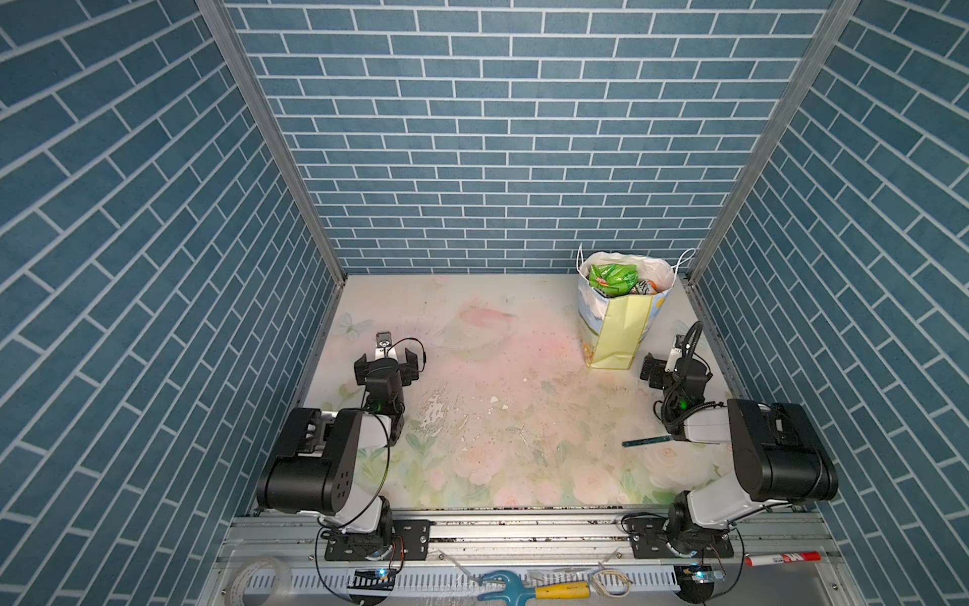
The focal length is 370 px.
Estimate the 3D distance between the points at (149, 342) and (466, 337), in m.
0.675
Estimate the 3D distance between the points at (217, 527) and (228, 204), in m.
0.652
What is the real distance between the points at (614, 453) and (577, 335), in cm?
34.0
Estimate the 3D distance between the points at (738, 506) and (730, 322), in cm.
69.7
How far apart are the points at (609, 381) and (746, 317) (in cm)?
42.2
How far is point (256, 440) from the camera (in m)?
0.854
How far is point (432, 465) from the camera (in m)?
0.854
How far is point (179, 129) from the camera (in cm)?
66.1
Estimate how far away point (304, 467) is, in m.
0.459
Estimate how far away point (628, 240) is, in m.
1.184
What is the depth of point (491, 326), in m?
1.120
